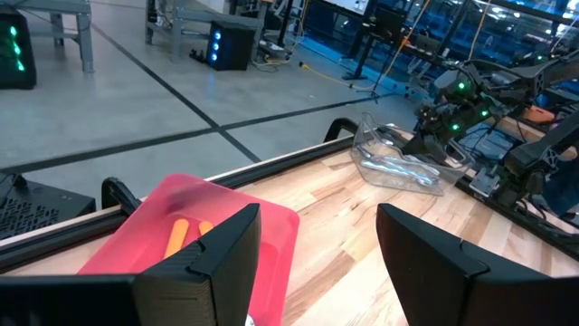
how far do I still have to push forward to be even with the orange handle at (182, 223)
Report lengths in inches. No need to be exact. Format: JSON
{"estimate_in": 10}

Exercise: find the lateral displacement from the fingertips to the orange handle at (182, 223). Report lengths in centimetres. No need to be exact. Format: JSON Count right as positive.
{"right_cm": -16}

